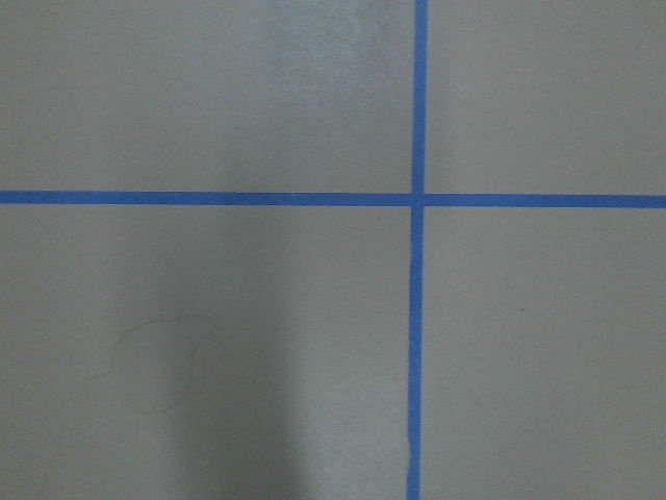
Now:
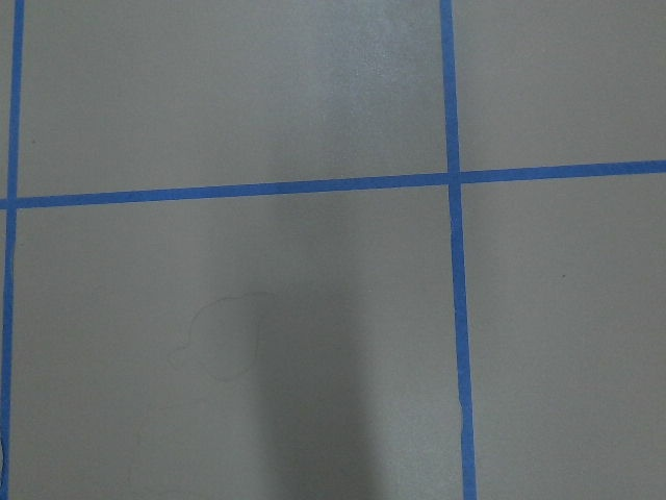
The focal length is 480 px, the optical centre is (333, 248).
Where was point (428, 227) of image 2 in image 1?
[386, 252]
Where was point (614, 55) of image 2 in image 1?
[590, 83]
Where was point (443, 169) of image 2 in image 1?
[407, 189]
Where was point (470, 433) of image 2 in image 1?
[418, 474]
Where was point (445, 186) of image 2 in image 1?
[408, 208]
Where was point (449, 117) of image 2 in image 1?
[416, 133]
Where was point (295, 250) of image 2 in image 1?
[239, 268]
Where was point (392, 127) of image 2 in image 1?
[355, 139]
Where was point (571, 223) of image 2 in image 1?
[535, 257]
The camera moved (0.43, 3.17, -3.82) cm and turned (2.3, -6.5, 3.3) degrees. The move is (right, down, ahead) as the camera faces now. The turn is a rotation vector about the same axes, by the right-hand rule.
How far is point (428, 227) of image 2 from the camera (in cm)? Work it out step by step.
Same point in image 1: (386, 252)
Lens distortion: small
Without the rotation = (386, 252) rotated by (-2.3, 6.5, -3.3) degrees = (443, 267)
Parallax in y = 267 − 227 = 40 px
Pixels from centre = 267 − 248 = 19 px
Depth = (focal length × move down − pixels from centre × move ahead) ÷ parallax = (480 × 3.17 − 19 × (-3.82)) ÷ 40 = (1521.6 − (-72.58)) ÷ 40 = 1594.18 ÷ 40 = 39.9 cm
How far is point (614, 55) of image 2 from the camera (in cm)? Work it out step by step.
Same point in image 1: (590, 83)
Lens distortion: small
Without the rotation = (590, 83) rotated by (-2.3, 6.5, -3.3) degrees = (650, 77)
Parallax in x = 650 − 614 = 36 px
Pixels from centre = 650 − 333 = 317 px
Depth = (focal length × move right − pixels from centre × move ahead) ÷ parallax = (480 × 0.43 − 317 × (-3.82)) ÷ 36 = (206.4 − (-1210.94)) ÷ 36 = 1417.34 ÷ 36 = 39.4 cm
